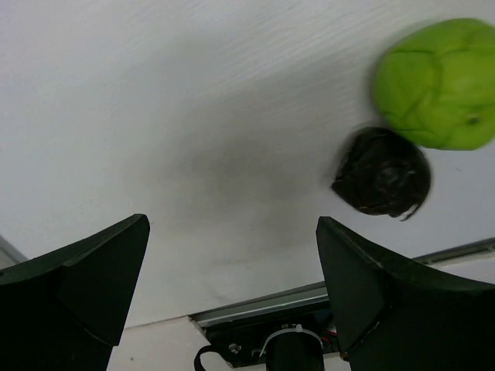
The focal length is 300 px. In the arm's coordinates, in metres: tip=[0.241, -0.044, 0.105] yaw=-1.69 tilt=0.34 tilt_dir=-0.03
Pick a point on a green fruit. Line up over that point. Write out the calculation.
Green fruit: at (437, 84)
Going straight down, the gripper lands at: (239, 146)
Error right in the picture ≈ 0.103 m
Error up in the picture ≈ 0.059 m
Picture right, in the arm's axes = (cos(yaw), sin(yaw)) = (cos(-1.69), sin(-1.69)) = (-0.119, -0.993)
Picture up, in the arm's axes = (-sin(yaw), cos(yaw)) = (0.993, -0.119)
Move = error right * picture right + error up * picture up = 0.103 * (-0.119, -0.993) + 0.059 * (0.993, -0.119) = (0.046, -0.109) m
Target = tip + move = (0.241, -0.044) + (0.046, -0.109) = (0.287, -0.153) m
Length of the move = sqrt(0.046^2 + (-0.109)^2) = 0.118 m
Lined up to begin with (within 0.02 m)? 0.118 >= 0.02, so no
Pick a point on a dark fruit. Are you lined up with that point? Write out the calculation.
Dark fruit: at (380, 172)
Going straight down, the gripper lands at: (239, 146)
Error right in the picture ≈ 0.090 m
Error up in the picture ≈ 0.002 m
Picture right, in the arm's axes = (cos(yaw), sin(yaw)) = (cos(-1.69), sin(-1.69)) = (-0.119, -0.993)
Picture up, in the arm's axes = (-sin(yaw), cos(yaw)) = (0.993, -0.119)
Move = error right * picture right + error up * picture up = 0.090 * (-0.119, -0.993) + 0.002 * (0.993, -0.119) = (-0.009, -0.090) m
Target = tip + move = (0.241, -0.044) + (-0.009, -0.090) = (0.232, -0.134) m
Length of the move = sqrt((-0.009)^2 + (-0.090)^2) = 0.090 m
Lined up (within 0.02 m)? 0.090 >= 0.02, so no
